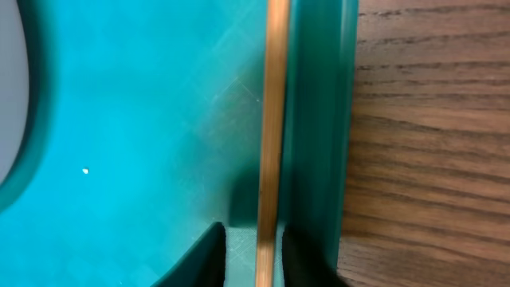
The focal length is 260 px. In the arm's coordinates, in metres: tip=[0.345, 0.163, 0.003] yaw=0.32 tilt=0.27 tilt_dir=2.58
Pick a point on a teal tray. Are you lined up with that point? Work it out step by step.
Teal tray: at (147, 66)
Going straight down, the gripper lands at: (254, 230)
Gap right in the image ≈ -0.042 m
Gap up in the image ≈ 0.062 m
Image right, in the arm's axes = (cos(yaw), sin(yaw)) = (cos(0.32), sin(0.32)) = (0.949, 0.315)
Image up, in the arm's axes = (-sin(yaw), cos(yaw)) = (-0.315, 0.949)
Move = gap right * image right + gap up * image up = -0.042 * (0.949, 0.315) + 0.062 * (-0.315, 0.949) = (-0.059, 0.046) m
Target = tip + move = (0.345, 0.163) + (-0.059, 0.046) = (0.286, 0.209) m
Distance to move = sqrt((-0.059)^2 + 0.046^2) = 0.075 m
Lined up (within 0.02 m)? 0.075 >= 0.02, so no
